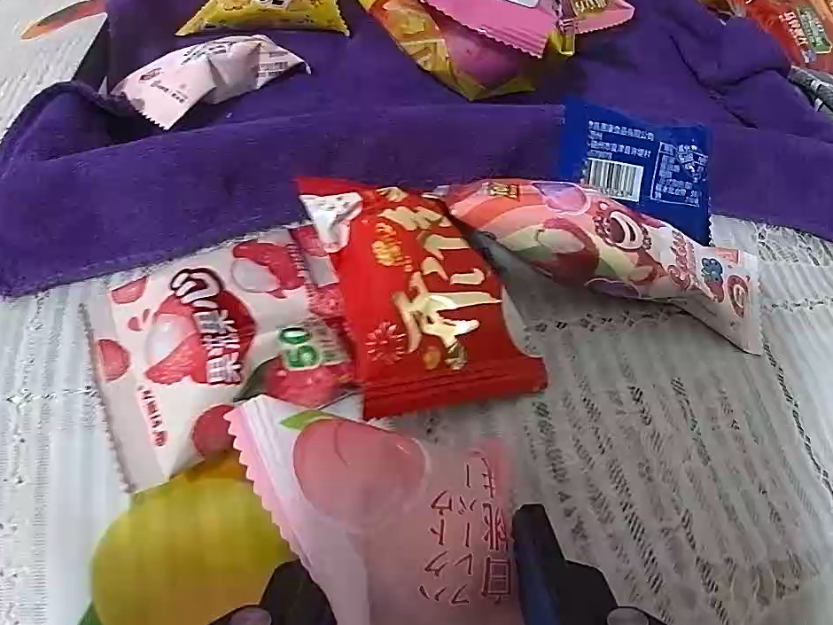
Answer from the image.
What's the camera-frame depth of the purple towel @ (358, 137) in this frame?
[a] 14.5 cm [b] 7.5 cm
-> a
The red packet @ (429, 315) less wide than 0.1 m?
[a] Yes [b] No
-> a
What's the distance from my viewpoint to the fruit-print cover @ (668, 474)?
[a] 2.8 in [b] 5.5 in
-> b
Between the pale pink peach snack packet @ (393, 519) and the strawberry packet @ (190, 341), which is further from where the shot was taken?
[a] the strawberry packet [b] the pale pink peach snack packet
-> a
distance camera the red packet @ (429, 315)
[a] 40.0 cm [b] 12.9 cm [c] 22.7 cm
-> b
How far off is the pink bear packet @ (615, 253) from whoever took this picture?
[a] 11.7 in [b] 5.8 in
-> b
